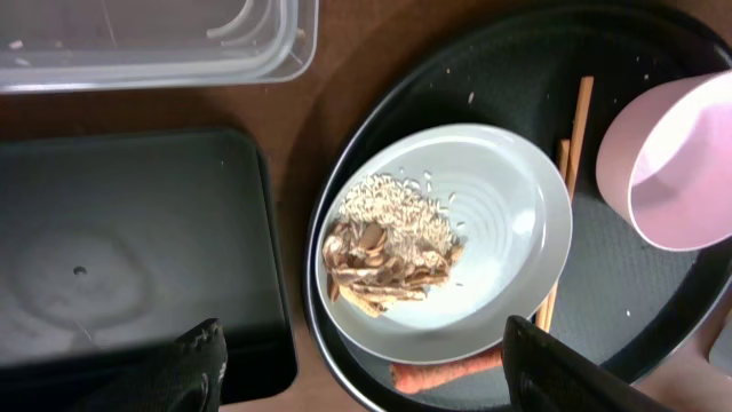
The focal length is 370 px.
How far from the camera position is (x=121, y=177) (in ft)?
0.725

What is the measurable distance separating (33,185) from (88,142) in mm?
43

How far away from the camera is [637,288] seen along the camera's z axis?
1.072ft

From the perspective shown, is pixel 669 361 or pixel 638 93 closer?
pixel 638 93

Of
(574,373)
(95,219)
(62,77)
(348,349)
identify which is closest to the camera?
(574,373)

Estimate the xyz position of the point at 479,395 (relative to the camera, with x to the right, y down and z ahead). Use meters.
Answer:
(0.104, 0.176, 0.345)

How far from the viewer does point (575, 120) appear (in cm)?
25.4

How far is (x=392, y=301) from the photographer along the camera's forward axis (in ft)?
0.896

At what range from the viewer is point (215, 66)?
207mm

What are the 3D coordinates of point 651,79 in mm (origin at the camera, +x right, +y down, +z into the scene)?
(196, -88, 255)

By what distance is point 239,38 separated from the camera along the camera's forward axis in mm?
205

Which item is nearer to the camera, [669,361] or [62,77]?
[62,77]

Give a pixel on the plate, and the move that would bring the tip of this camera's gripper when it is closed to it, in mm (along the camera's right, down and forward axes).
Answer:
[502, 218], offset (100, -25, 177)

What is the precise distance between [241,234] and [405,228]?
0.109m

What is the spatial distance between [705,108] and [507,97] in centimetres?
15.0

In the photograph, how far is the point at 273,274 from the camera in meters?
0.258

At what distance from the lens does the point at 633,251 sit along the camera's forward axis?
0.311 metres

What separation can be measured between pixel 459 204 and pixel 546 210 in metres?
0.066
